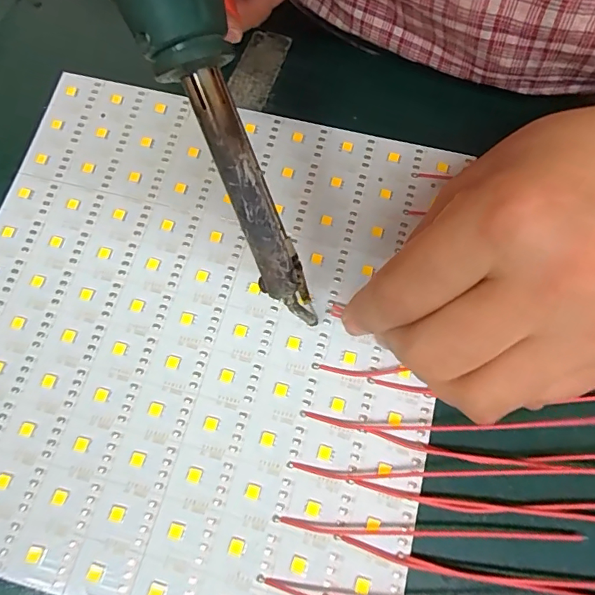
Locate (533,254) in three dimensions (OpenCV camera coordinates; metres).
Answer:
(0.064, -0.012, 0.121)

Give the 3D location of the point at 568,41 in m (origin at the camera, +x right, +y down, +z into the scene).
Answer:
(0.104, -0.099, 0.163)

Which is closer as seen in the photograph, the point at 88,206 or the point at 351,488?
the point at 351,488

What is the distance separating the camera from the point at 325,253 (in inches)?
8.38

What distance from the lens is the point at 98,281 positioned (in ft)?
0.718

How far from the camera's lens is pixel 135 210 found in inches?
8.84

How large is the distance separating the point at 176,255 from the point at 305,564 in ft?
0.442

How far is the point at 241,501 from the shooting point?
7.57 inches

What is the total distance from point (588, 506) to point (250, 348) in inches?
5.67

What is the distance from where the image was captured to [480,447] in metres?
0.190

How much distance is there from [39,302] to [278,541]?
14.2cm

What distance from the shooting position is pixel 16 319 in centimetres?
21.6

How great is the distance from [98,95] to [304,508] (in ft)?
0.709

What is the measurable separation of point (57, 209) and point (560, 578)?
0.848ft

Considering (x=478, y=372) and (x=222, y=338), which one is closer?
(x=478, y=372)

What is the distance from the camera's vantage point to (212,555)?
0.188 meters

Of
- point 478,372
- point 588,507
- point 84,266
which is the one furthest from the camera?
point 84,266

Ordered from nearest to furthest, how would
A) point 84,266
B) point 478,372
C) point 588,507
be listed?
point 478,372 < point 588,507 < point 84,266

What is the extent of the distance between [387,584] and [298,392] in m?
0.075

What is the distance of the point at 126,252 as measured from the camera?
0.725ft

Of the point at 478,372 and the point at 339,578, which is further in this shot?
the point at 339,578

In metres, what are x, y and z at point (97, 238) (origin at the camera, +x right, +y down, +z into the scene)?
(-0.091, -0.029, 0.223)

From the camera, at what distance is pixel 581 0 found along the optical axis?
5.85 inches
